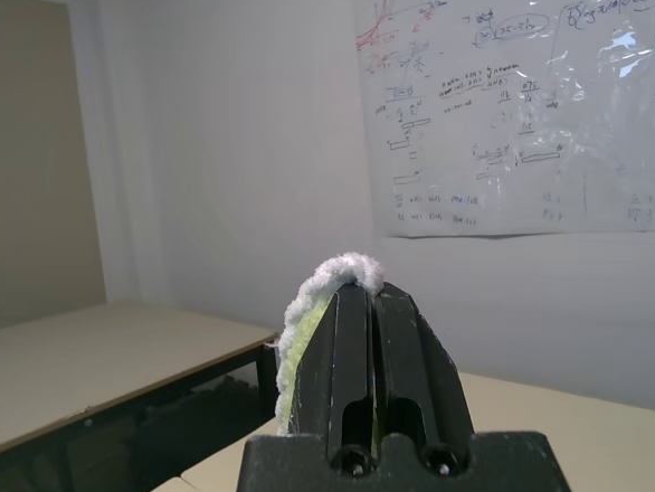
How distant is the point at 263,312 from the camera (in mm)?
2001

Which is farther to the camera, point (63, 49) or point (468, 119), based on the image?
point (63, 49)

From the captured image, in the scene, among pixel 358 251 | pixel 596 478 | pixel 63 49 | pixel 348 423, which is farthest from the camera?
pixel 63 49

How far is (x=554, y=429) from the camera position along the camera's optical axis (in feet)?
2.511

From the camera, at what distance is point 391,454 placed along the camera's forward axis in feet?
0.211

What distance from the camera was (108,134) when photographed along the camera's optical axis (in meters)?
2.416

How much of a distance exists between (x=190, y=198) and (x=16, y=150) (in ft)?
2.770

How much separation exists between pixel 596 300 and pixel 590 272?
7.6 cm

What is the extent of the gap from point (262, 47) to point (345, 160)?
0.623 meters

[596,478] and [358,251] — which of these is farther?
[358,251]

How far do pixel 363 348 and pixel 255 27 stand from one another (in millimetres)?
1946

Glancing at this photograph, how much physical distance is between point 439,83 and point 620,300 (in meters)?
0.788

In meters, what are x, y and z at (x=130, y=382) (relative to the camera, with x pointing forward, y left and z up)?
(1.091, 0.496, -0.345)

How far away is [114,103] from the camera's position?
240.1 cm

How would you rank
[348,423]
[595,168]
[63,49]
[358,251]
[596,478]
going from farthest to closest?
[63,49]
[358,251]
[595,168]
[596,478]
[348,423]

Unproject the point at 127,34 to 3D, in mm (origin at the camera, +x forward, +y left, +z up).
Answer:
(2371, 1091, 1158)

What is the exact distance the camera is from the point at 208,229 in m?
2.170

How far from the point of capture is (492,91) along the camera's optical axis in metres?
1.260

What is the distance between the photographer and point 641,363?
3.677 ft

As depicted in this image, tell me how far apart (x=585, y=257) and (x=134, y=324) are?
59.72 inches

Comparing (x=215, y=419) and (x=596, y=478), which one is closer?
(x=596, y=478)

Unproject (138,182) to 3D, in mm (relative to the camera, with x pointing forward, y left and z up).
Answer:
(2434, 1059, 351)

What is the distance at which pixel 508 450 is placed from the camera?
0.065m
